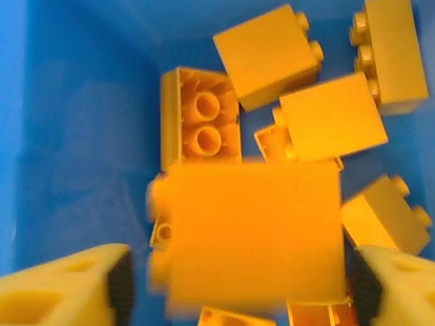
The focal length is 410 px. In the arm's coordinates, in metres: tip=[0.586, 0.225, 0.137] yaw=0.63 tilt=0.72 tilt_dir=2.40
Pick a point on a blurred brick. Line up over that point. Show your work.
Blurred brick: pixel (252, 229)
Where the gripper would land: (244, 262)
Error right in the picture ~ 0.003 m
Error up in the picture ~ 0.007 m
Picture right, in the arm's axes = (cos(yaw), sin(yaw)) = (cos(0.63), sin(0.63)) = (0.808, 0.589)
Picture up, in the arm's axes = (-sin(yaw), cos(yaw)) = (-0.589, 0.808)
Move = error right * picture right + error up * picture up = 0.003 * (0.808, 0.589) + 0.007 * (-0.589, 0.808) = (-0.002, 0.007) m
New position = tip + move = (0.586, 0.225) + (-0.002, 0.007) = (0.584, 0.232) m
Length of the move = sqrt((-0.002)**2 + 0.007**2) = 0.007 m
Lined up already (within 0.02 m)? 0.007 < 0.02, so yes
